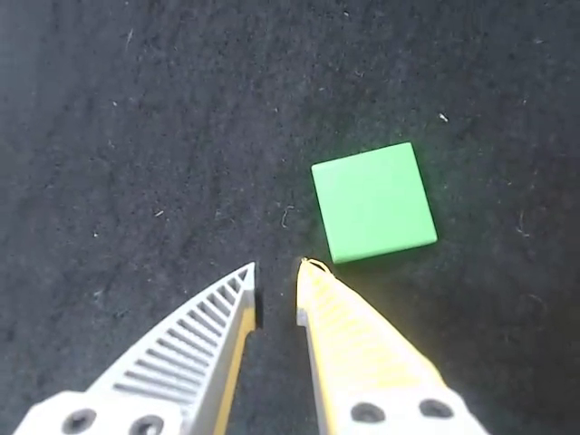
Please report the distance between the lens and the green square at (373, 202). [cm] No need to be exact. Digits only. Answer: 14
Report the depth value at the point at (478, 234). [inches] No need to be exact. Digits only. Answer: 6
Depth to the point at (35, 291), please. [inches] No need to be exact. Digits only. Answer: 6
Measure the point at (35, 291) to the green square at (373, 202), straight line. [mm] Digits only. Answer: 132
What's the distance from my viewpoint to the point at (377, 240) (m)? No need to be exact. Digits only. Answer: 0.14
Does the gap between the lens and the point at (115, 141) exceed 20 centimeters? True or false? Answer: false
